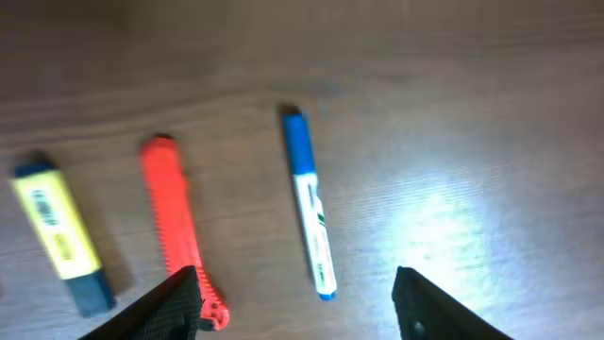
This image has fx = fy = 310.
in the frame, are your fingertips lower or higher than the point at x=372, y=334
Higher.

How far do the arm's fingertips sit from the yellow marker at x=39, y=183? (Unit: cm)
19.7 cm.

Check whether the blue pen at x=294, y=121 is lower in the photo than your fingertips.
No.

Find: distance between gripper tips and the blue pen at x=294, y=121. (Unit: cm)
11.9 cm.

